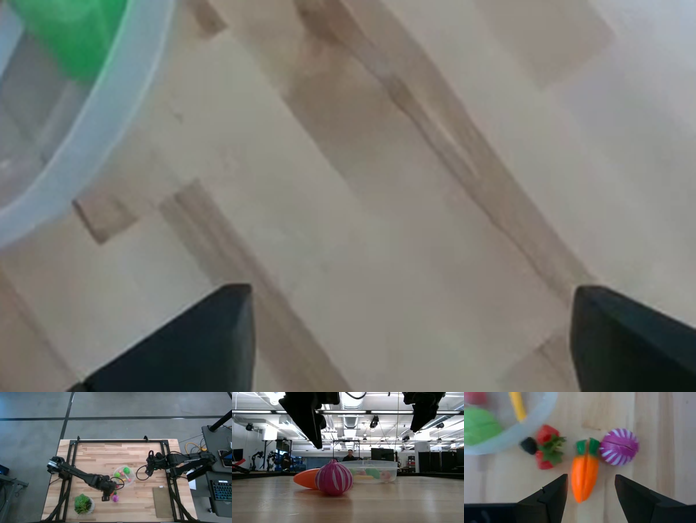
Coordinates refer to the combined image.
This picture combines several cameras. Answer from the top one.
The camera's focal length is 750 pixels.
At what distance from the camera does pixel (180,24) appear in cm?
30.6 centimetres.
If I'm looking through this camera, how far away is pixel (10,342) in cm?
27.7 centimetres.
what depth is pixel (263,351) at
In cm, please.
28.3 centimetres.
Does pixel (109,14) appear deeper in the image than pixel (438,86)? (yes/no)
No.
